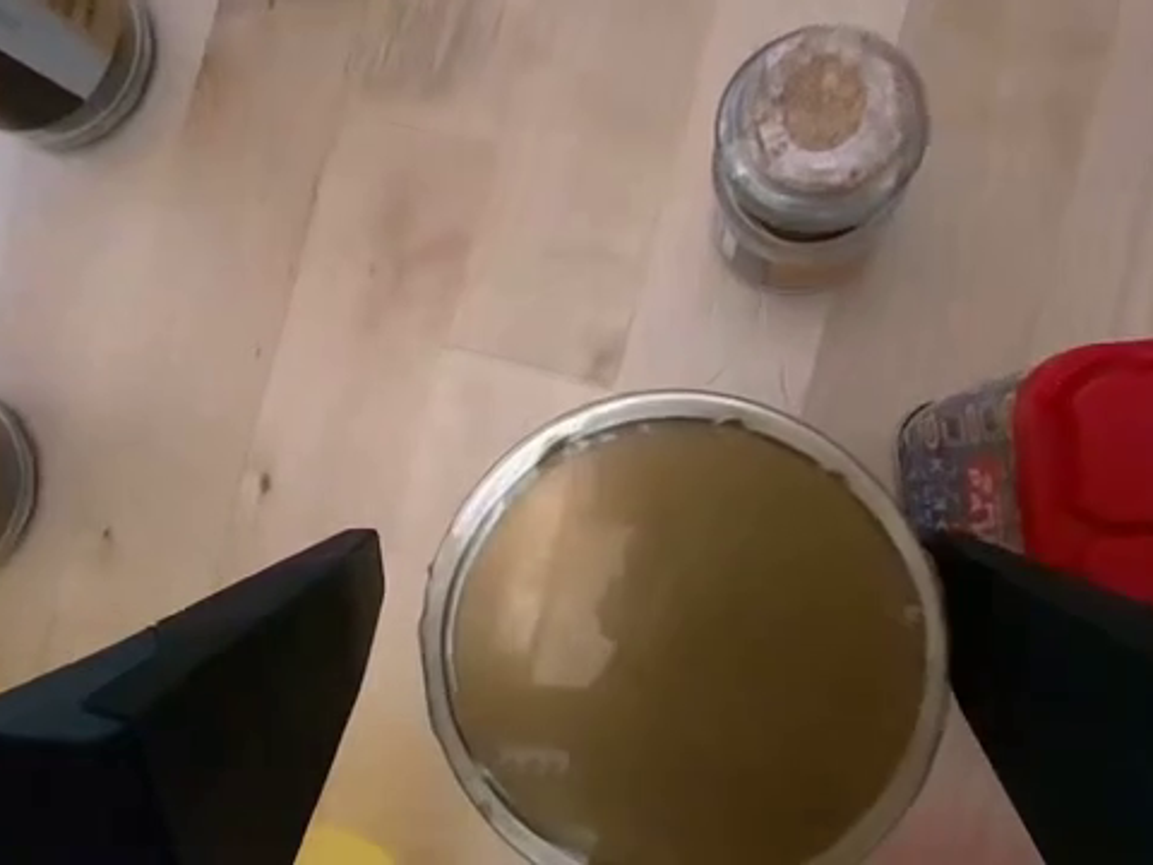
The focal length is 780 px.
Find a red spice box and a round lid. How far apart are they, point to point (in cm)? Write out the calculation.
Red spice box: pixel (1137, 460), depth ≈ 10.6 cm
Round lid: pixel (683, 623), depth ≈ 8.6 cm
Difference across the image ≈ 6.8 cm
Depth difference = 10.6 - 8.6 = 2.0 cm
Distance = √(difference across the image² + depth difference²) = √(6.8² + 2.0²) = 7.1 cm
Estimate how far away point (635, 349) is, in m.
0.200
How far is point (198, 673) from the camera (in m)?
0.066
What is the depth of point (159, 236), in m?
0.224
